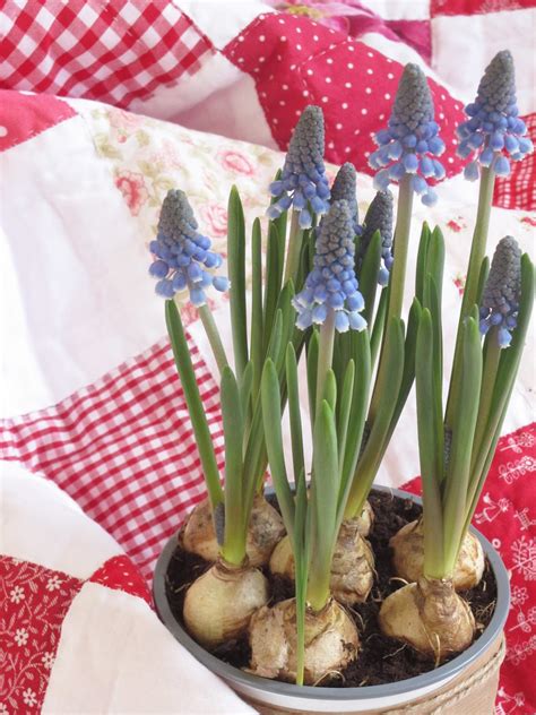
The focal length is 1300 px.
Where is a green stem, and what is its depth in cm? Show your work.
Position in the image: (472, 281)
Endpoints: (449, 425), (490, 170)
Apparent size = sqrt((490 - 449)^2 + (425 - 170)^2) = 258 px
Actual size: about 9.2 cm
Depth = focal length * actual size / apparent size = 1300 * 9.2 / 258 = 46.4 cm
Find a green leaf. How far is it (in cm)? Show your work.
Position in the image: (429, 448)
Endpoints: (424, 310), (435, 577)
Apparent size = sqrt((435 - 424)^2 + (577 - 310)^2) = 267 px
Actual size: about 9.4 cm
Depth = focal length * actual size / apparent size = 1300 * 9.4 / 267 = 45.8 cm
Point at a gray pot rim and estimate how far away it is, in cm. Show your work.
Position in the image: (339, 692)
Endpoints: (180, 642), (502, 628)
Apparent size = sqrt((502 - 180)^2 + (642 - 628)^2) = 322 px
Actual size: about 11.5 cm
Depth = focal length * actual size / apparent size = 1300 * 11.5 / 322 = 46.4 cm
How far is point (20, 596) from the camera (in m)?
0.559
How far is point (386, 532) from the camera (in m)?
0.528
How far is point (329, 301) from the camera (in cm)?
41.3
